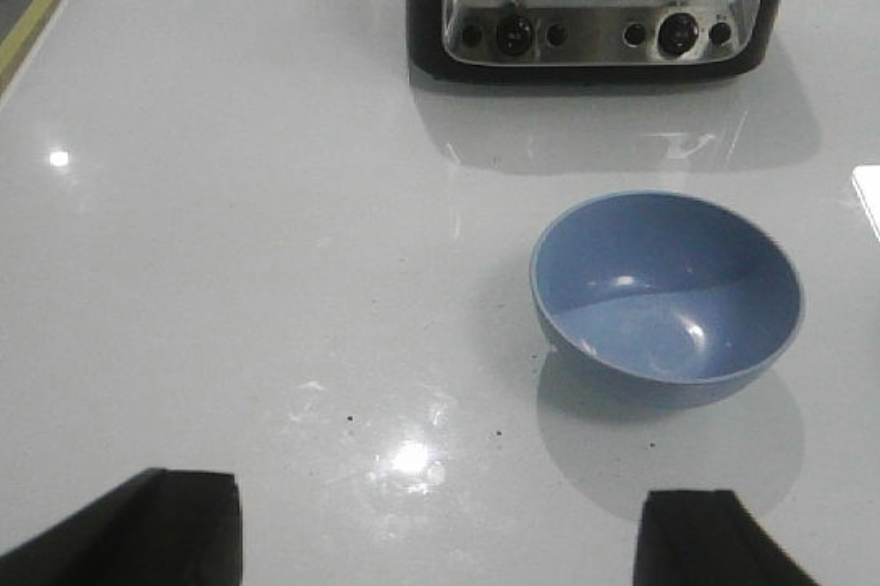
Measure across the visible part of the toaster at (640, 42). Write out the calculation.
True size ~ 25.8 cm
Opposite edges: (408, 42), (767, 42)
Apparent size = 767 - 408 = 359 px
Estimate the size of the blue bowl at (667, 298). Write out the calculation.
True size ~ 13.2 cm
Opposite edges: (530, 266), (795, 332)
Apparent size = sqrt((795 - 530)**2 + (332 - 266)**2) = 273 px
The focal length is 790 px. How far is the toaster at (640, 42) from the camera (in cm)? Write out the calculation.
Depth = focal length * true size / apparent size = 790 * 25.8 / 359 = 56.8 cm
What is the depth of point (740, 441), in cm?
40.8
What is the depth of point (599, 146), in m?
0.56
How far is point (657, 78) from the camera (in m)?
0.59
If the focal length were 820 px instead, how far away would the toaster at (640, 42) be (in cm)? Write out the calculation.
Depth = focal length * true size / apparent size = 820 * 25.8 / 359 = 58.9 cm
